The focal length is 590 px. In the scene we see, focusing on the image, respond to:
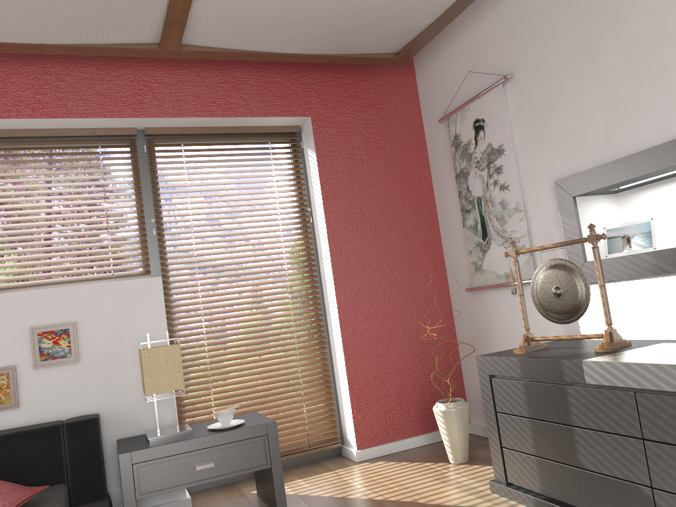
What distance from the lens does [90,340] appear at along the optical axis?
291cm

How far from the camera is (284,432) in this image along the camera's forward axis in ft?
11.5

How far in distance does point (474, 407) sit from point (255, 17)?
261 cm

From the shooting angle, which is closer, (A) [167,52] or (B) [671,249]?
(B) [671,249]

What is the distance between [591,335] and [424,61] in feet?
7.34

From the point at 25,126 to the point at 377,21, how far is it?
195 cm

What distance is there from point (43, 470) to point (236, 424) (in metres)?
0.86

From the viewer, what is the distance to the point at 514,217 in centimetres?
315

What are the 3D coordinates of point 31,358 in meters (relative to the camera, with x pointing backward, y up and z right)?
(-2.81, -0.51, -1.47)

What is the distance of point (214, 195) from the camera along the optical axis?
3528mm

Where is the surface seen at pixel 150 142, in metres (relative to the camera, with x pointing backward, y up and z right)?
(-3.47, 0.66, -1.11)

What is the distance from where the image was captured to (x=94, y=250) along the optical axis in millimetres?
3247

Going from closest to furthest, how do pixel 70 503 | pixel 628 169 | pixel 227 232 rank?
pixel 628 169 < pixel 70 503 < pixel 227 232

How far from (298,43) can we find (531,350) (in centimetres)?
198

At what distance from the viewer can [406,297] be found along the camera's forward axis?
3710mm

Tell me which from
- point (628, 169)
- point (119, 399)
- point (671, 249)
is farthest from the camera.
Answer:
point (119, 399)

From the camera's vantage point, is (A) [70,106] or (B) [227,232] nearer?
(A) [70,106]

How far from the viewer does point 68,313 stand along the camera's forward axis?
2.89 m

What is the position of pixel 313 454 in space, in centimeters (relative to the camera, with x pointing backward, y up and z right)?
(-356, -122, -15)

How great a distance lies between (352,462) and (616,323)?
169 centimetres

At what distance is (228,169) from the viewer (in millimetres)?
3642

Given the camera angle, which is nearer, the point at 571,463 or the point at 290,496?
the point at 571,463

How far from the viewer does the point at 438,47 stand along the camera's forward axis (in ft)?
12.1
